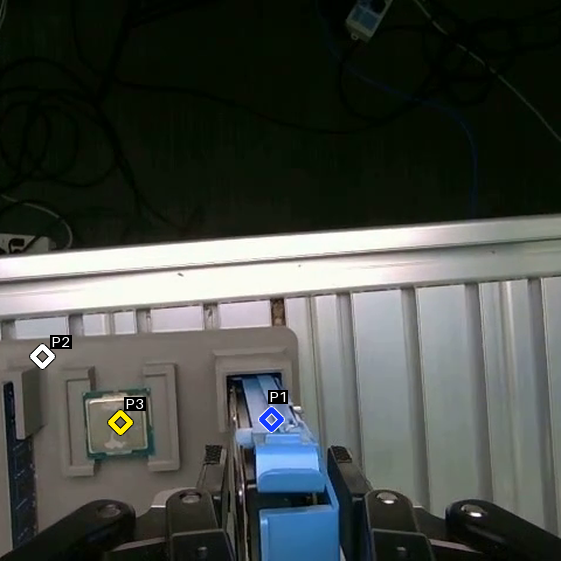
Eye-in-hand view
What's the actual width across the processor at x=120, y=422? 35 mm
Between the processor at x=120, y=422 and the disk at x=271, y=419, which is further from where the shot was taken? the processor
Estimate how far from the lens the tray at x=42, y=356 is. 261 mm
